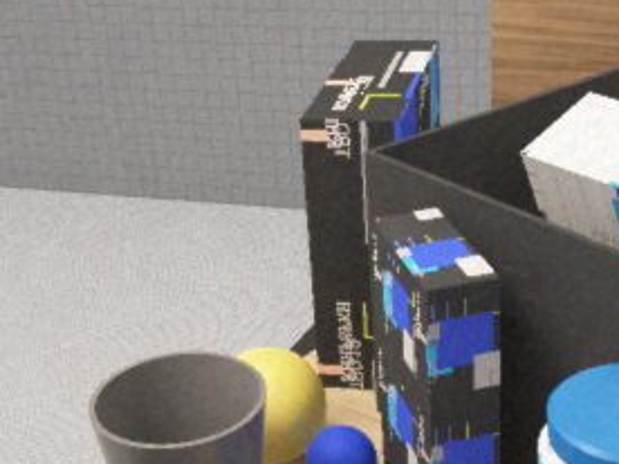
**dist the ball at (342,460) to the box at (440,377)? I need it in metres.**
0.102 m

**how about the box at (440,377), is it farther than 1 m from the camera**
no

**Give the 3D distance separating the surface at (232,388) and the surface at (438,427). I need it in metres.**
0.114 m

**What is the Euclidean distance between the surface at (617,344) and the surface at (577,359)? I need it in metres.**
0.030 m

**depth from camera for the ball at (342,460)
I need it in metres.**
0.638 m

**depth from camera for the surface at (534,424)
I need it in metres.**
0.614 m

